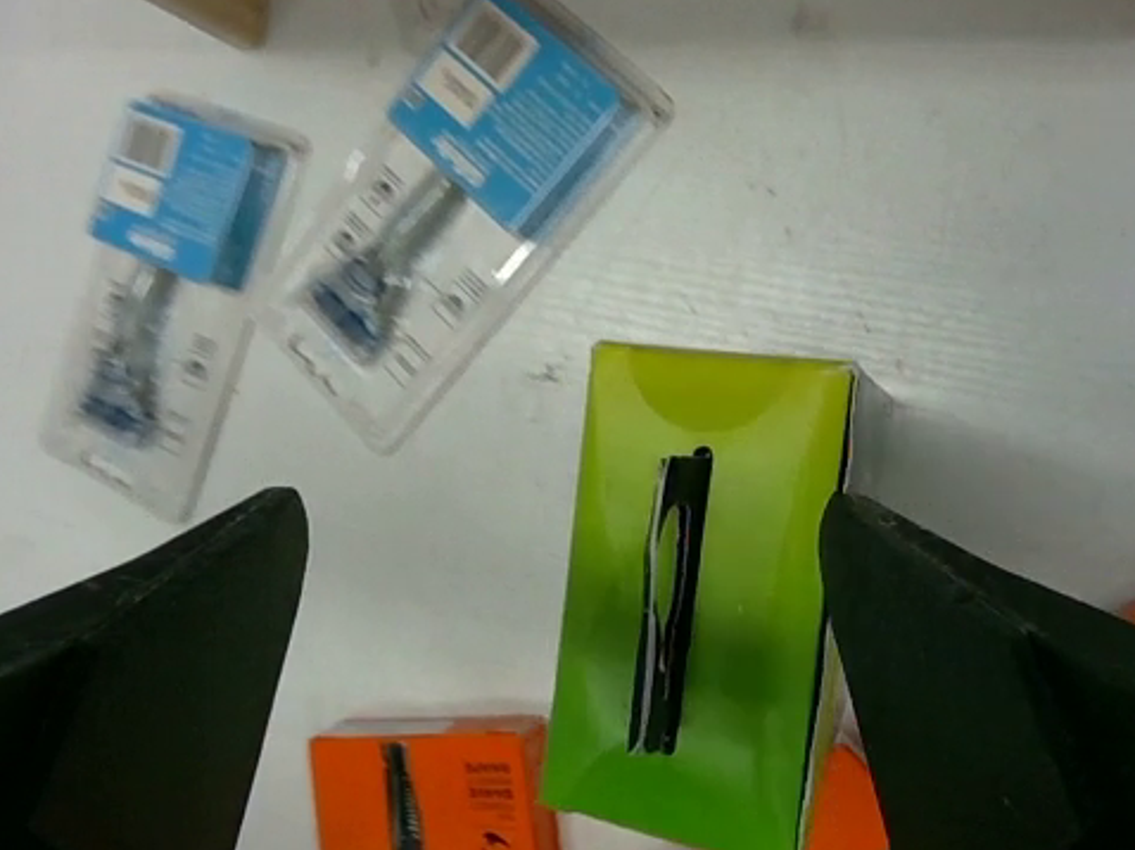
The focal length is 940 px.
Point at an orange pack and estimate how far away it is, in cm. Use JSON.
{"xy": [438, 839], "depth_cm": 37.2}
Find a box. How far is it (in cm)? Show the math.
Position in the image: (696, 668)
Edge pixels: (662, 837), (745, 358)
Size in pixels = sqrt((745 - 662)**2 + (837 - 358)**2) = 486 px
Actual size ~ 9.4 cm
Distance from the camera = focal length * actual size / size in pixels = 940 * 9.4 / 486 = 18.2 cm
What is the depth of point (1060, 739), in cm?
7.5
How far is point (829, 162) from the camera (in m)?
0.354
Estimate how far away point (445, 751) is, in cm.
37.2
